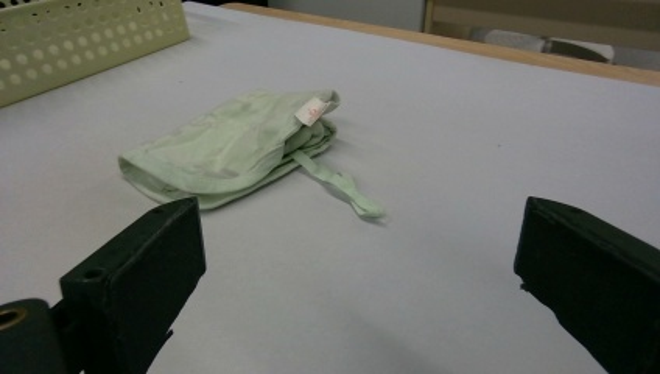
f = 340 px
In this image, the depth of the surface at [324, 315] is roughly 6.2 inches.
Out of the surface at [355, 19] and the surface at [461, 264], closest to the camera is the surface at [461, 264].
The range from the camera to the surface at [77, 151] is 10.9 inches.
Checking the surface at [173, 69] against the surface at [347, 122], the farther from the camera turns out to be the surface at [173, 69].
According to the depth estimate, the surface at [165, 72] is 15.4 inches from the camera.
